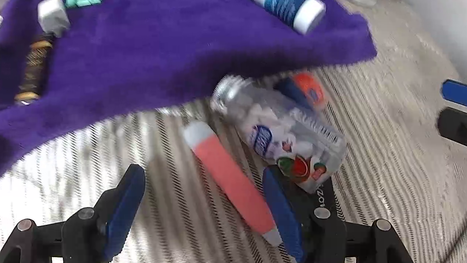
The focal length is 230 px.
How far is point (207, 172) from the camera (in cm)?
13.2
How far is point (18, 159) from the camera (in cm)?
12.3
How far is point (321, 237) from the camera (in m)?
0.06
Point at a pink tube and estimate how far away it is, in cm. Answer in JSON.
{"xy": [233, 178], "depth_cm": 12.1}
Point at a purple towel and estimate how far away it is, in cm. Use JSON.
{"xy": [170, 30], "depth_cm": 18.2}
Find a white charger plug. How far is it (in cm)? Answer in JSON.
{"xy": [52, 14], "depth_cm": 16.0}
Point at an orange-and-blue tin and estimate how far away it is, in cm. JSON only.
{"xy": [305, 86], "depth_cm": 14.3}
